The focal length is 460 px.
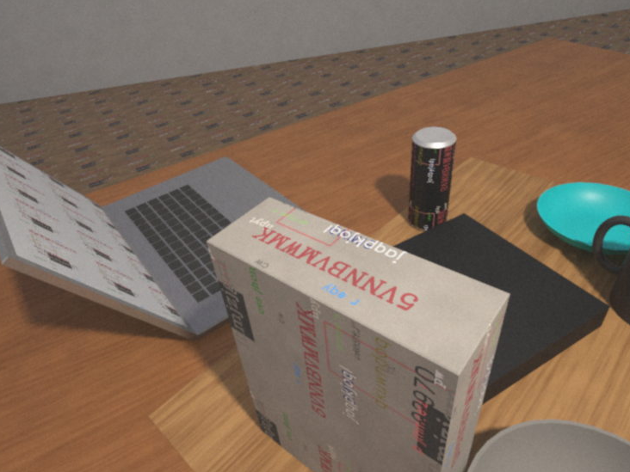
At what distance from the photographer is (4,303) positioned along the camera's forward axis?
0.588 meters

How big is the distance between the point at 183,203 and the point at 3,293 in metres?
0.272

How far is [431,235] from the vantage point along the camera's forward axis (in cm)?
57.4

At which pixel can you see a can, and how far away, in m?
(430, 176), 0.574 m

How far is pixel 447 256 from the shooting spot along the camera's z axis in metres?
0.541

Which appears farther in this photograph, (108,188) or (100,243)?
(108,188)

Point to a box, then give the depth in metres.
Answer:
(356, 348), 0.236 metres

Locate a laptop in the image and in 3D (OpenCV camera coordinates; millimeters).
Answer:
(120, 238), at (-273, 4, 636)

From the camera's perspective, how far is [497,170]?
2.419 ft

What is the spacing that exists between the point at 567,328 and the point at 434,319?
0.300 m

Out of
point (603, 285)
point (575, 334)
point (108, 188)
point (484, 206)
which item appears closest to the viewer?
point (575, 334)

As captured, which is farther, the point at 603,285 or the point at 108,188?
the point at 108,188

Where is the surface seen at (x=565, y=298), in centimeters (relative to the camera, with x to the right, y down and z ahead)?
(25.9, 6.5, 47.7)

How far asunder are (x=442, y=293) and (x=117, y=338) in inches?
16.82

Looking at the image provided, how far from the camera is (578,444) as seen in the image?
35.2cm

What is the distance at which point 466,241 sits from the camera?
1.838ft

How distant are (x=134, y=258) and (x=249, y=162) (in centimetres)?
30.9

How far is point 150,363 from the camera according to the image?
49.6cm

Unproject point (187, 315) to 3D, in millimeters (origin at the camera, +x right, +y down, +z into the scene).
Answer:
(-149, 93, 530)

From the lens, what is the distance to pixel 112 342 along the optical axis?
52.3cm
